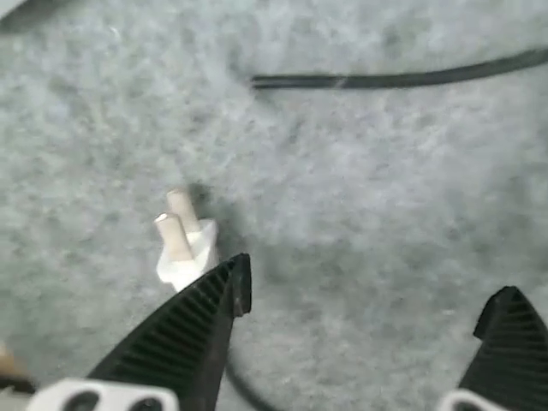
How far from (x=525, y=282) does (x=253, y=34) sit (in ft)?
0.374

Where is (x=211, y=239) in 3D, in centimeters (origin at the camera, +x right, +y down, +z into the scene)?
(-2.3, 1.1, 12.3)

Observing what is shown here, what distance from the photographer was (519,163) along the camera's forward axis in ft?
0.356

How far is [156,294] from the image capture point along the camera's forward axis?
143 millimetres

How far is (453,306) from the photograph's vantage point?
13.3cm

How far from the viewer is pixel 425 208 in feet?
0.384

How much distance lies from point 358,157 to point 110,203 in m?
0.080

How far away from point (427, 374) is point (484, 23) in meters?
0.123

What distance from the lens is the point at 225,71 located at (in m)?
0.103

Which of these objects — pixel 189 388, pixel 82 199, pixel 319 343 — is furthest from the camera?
pixel 319 343

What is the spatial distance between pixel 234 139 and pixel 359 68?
0.039m

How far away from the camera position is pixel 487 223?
118 millimetres

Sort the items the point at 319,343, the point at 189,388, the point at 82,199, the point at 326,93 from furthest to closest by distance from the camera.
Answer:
the point at 319,343
the point at 82,199
the point at 326,93
the point at 189,388

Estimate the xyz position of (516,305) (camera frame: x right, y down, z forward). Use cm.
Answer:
(6.2, 2.6, 10.3)

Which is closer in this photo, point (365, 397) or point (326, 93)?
point (326, 93)

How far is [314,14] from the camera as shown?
95 millimetres

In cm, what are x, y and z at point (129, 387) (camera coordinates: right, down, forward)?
(-2.9, 3.5, 7.4)

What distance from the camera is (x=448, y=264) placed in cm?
12.6

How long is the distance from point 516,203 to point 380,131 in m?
0.047

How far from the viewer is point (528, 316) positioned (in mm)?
99

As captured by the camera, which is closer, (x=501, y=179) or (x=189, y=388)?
(x=189, y=388)

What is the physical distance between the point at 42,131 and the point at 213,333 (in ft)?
0.260

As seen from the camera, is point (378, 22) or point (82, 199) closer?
point (378, 22)
